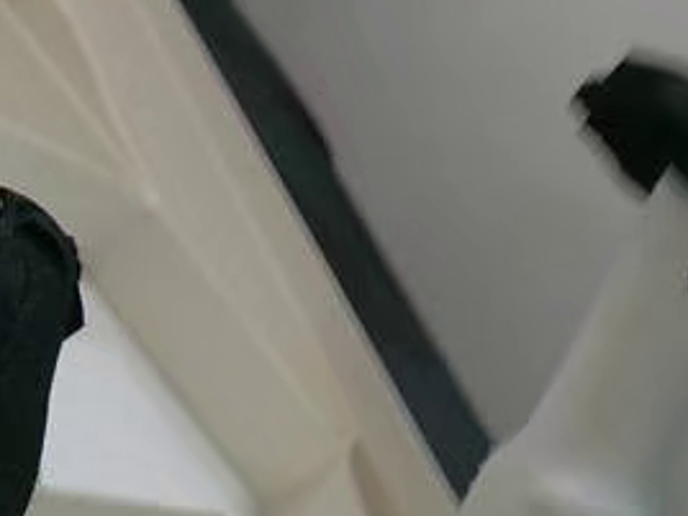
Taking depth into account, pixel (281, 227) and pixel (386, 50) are 44.7 cm apart.
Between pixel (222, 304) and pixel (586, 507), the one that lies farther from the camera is pixel (222, 304).
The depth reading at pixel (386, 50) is 83.0 cm.
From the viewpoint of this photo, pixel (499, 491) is 29.0 cm away.
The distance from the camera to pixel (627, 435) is 27.4 cm.
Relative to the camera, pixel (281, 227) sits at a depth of 41.4 cm.
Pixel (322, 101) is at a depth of 84.3 cm.
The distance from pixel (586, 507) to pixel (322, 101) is 60.5 cm.
